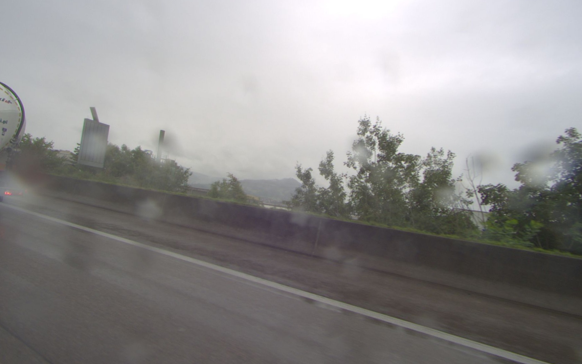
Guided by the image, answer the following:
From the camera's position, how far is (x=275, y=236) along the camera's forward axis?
10.6 m

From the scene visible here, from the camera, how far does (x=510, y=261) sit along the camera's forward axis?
24.8 ft

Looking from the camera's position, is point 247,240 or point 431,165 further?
point 431,165

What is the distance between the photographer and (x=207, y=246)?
875 cm

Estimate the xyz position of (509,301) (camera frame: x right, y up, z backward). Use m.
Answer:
(4.75, -2.50, -7.26)

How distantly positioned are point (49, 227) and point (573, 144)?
20164 millimetres

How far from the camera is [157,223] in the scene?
12731 millimetres

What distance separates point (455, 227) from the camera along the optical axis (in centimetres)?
1640

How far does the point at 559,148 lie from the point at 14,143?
2120cm

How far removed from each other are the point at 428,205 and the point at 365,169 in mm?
4083

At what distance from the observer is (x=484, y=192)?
17.2 metres

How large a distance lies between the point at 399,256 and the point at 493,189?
442 inches

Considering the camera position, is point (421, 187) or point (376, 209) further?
point (421, 187)

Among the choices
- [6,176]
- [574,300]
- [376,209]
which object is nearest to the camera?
[574,300]

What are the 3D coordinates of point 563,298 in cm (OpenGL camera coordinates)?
(564, -233, -694)

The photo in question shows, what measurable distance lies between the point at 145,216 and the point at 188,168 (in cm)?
1106

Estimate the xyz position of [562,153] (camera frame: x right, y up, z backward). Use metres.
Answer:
(11.68, 1.17, -14.72)

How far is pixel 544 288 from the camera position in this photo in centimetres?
718

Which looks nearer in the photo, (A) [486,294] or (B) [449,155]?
(A) [486,294]

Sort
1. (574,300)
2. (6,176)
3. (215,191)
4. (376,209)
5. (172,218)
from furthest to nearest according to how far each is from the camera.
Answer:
(215,191) > (376,209) > (172,218) > (6,176) > (574,300)

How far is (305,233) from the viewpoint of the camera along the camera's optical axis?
10121 millimetres

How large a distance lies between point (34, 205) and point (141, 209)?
15.3ft

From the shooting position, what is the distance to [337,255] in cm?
939
